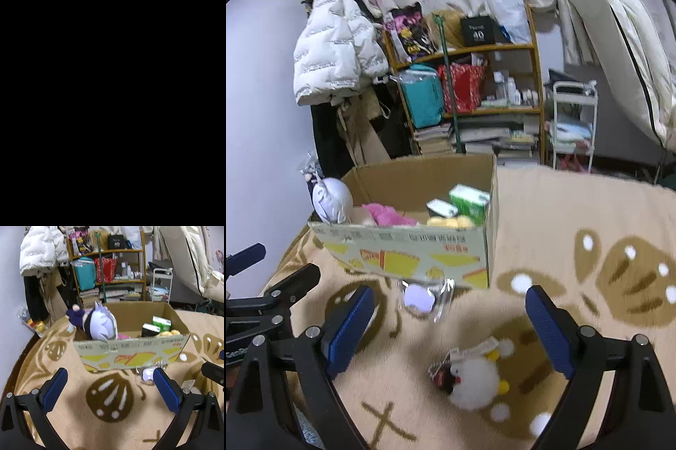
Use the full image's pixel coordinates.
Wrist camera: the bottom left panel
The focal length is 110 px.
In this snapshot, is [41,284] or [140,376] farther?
[41,284]

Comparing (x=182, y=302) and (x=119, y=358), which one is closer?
(x=119, y=358)

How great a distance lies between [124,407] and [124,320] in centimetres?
23.7

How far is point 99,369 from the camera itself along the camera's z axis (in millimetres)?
255

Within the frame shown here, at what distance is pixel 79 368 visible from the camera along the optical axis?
272 millimetres

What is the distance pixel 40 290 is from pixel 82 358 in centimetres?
89.4

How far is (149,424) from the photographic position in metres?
0.155

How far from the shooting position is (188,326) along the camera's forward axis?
36.7 centimetres

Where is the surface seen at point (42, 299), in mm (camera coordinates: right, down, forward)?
(-640, -359, 776)

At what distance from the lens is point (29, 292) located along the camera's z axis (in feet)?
2.153

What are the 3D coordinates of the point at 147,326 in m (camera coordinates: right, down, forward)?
(0.090, -0.028, 0.261)

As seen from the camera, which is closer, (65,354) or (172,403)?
(172,403)

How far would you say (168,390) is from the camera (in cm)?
7.2

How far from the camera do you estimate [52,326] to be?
1.570 feet

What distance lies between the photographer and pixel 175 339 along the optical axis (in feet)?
0.599

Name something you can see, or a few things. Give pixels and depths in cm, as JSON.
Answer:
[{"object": "lavender-and-purple plush doll", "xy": [100, 326], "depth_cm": 16.1}]

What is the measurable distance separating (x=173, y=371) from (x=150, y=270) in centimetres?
87.5

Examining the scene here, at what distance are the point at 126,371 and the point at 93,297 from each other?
0.914 meters
